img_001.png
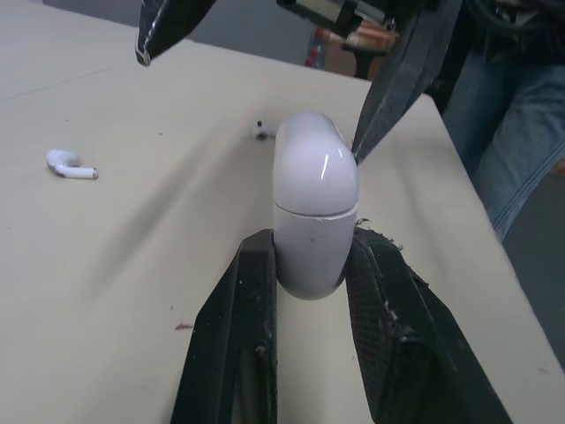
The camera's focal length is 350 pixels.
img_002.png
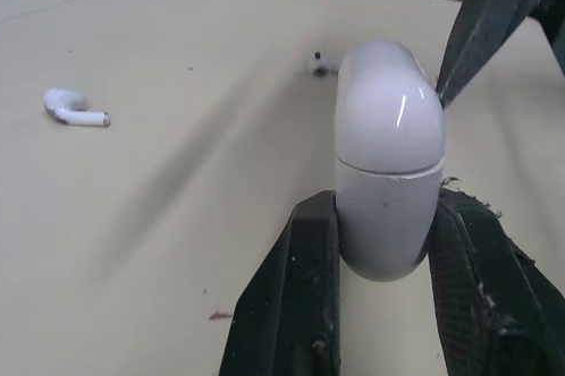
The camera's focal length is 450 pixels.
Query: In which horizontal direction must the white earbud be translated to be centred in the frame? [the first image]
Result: right
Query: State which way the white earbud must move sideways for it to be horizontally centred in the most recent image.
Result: right
